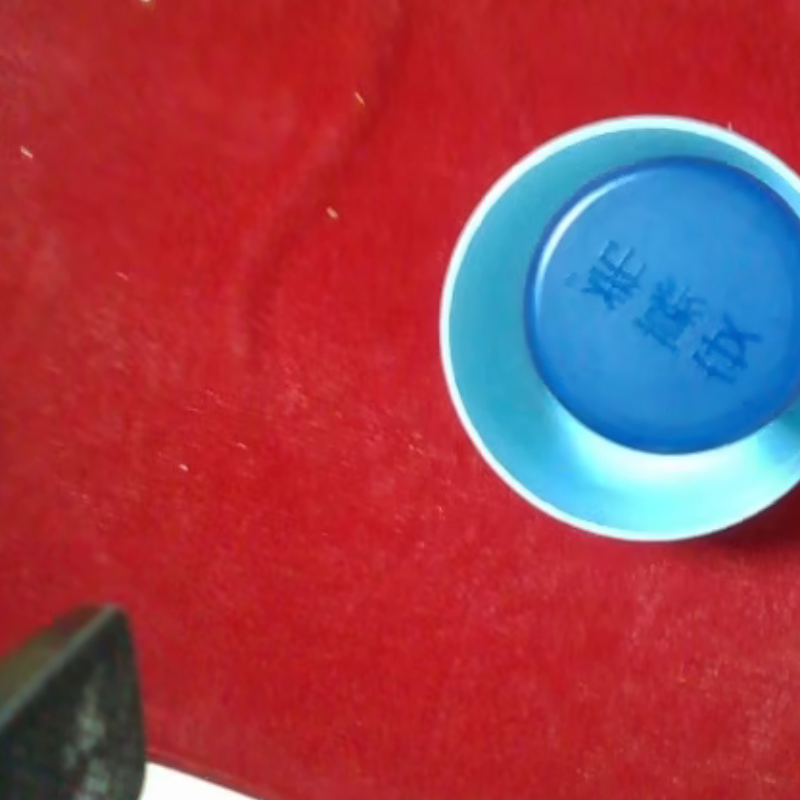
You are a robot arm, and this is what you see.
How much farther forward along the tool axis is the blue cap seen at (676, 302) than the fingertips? 0.080 m
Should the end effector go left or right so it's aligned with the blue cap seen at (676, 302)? Right
